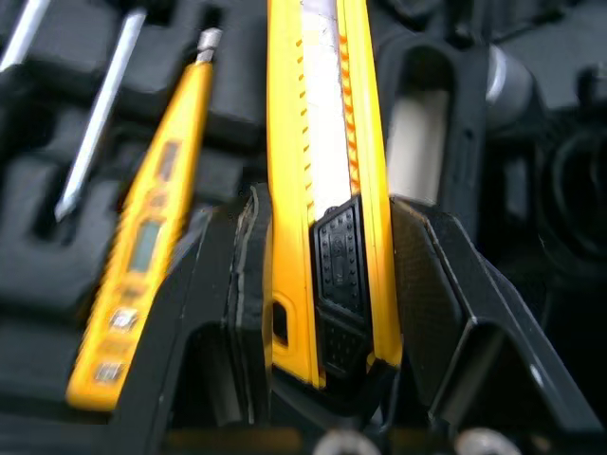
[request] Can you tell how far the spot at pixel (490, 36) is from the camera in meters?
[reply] 0.145 metres
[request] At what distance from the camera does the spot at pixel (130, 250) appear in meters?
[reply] 0.093 metres
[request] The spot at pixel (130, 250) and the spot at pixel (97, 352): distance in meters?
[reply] 0.025 metres
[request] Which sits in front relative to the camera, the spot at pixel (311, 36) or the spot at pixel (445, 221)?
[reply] The spot at pixel (445, 221)
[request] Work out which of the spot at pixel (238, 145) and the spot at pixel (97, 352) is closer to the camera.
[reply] The spot at pixel (97, 352)
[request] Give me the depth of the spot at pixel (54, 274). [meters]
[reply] 0.091 metres
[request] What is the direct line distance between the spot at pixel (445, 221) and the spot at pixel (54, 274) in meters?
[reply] 0.092 metres
